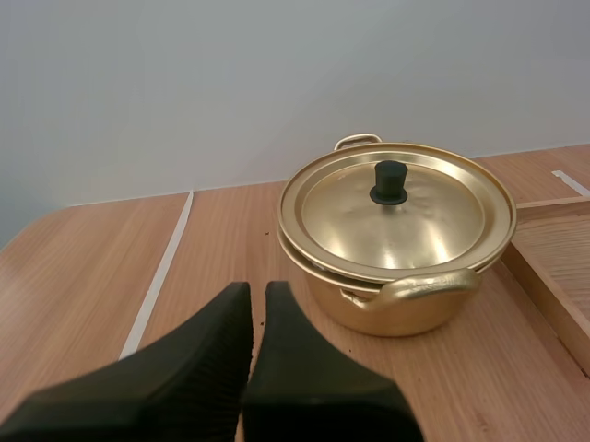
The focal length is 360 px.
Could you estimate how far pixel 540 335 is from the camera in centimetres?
25.0

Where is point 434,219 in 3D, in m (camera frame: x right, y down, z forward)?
(0.092, 0.000, 0.248)

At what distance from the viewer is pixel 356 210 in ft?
0.864

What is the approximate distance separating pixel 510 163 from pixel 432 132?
0.107 metres

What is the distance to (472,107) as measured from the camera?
0.440 m

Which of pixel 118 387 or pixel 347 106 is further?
pixel 347 106

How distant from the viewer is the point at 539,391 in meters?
0.219

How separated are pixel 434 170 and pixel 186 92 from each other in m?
0.294

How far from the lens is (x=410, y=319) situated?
0.232 m

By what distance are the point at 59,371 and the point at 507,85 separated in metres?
0.536

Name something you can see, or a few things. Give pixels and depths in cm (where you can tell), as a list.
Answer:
- bench (93,266): 37.7 cm
- gold pot (405,308)

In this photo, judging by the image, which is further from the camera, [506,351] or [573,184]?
[573,184]

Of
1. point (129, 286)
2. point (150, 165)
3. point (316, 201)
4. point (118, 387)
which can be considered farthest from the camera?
point (150, 165)

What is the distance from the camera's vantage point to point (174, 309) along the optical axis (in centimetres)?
31.1

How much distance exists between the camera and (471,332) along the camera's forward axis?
25.8cm

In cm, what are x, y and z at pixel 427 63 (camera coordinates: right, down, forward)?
(14.4, -18.0, 40.9)

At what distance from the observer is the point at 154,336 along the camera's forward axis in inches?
11.32

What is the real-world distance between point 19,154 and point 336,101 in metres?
0.412
